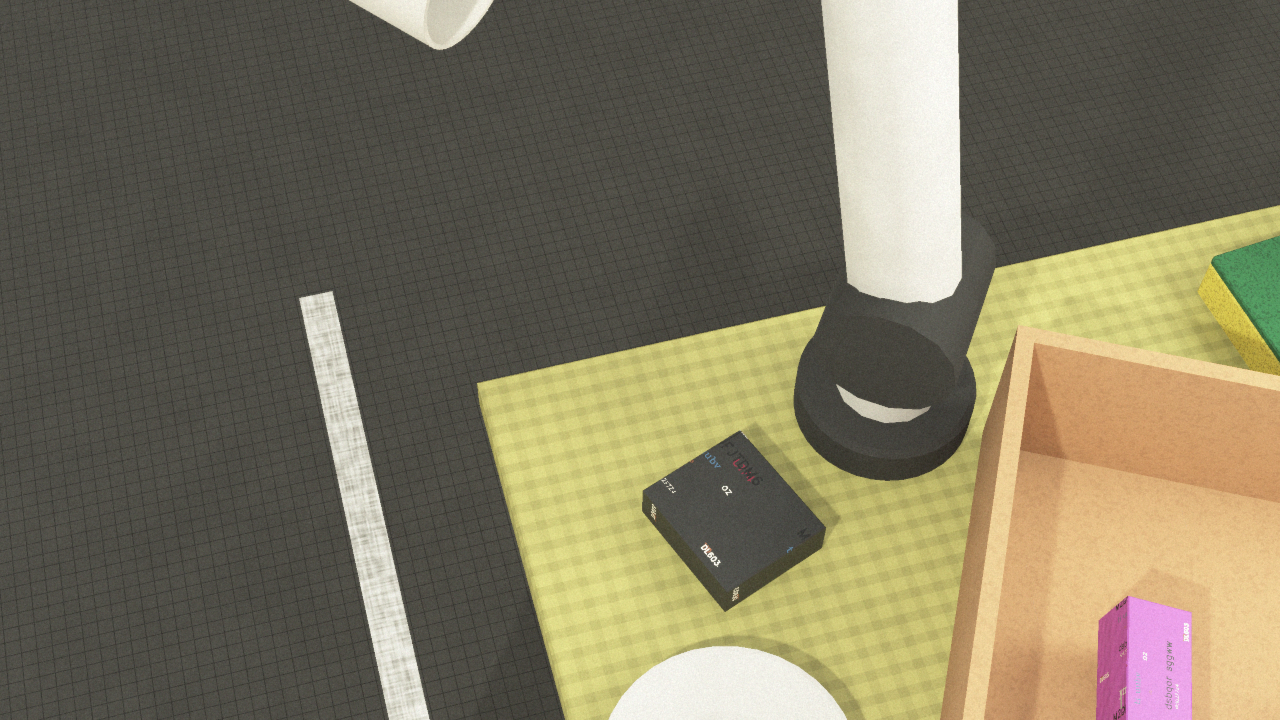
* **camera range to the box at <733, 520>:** 42.8 inches
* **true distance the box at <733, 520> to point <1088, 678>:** 9.1 inches
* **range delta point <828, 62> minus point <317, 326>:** -5.9 inches
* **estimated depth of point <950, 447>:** 44.4 inches
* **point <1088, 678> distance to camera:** 41.7 inches
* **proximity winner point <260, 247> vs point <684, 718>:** Point <684, 718>
